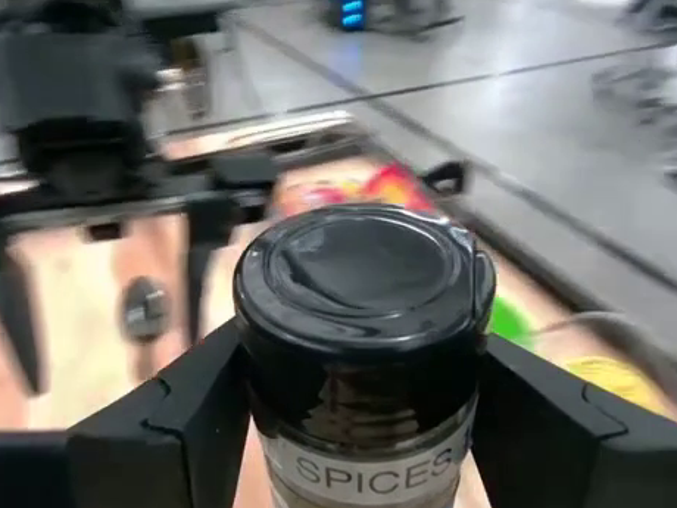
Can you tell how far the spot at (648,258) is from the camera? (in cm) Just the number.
204.9
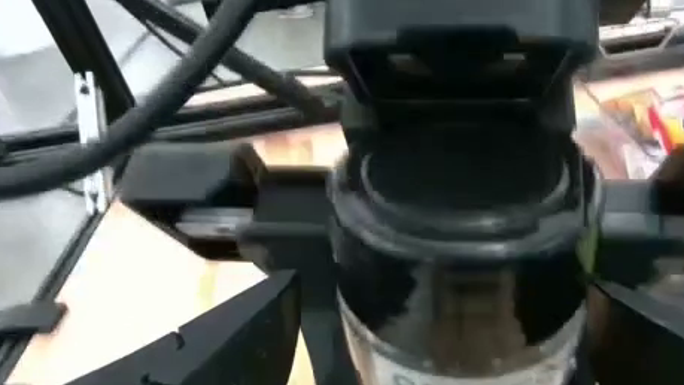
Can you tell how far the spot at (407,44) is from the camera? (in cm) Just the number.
8.1
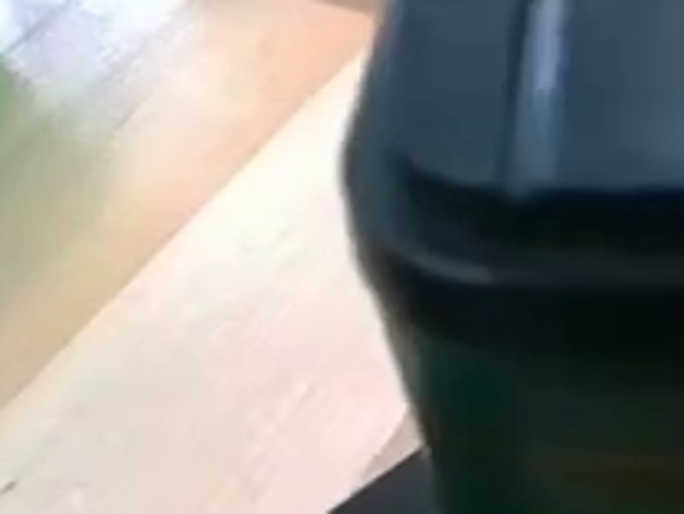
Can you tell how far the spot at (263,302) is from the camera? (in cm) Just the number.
13.7
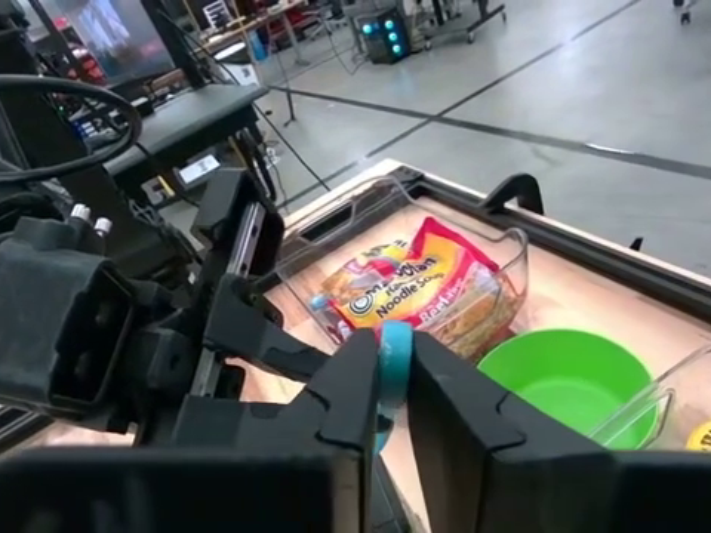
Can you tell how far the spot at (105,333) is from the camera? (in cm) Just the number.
16.8
